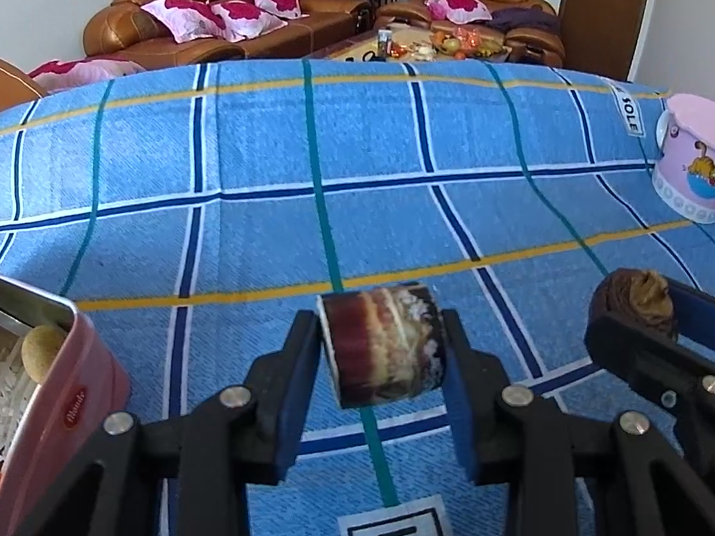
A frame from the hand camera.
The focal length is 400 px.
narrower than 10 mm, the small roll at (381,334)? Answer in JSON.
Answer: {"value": false}
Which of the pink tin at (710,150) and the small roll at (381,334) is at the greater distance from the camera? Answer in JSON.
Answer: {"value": "pink tin"}
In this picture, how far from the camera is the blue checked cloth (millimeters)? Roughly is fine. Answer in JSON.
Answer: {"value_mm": 232}
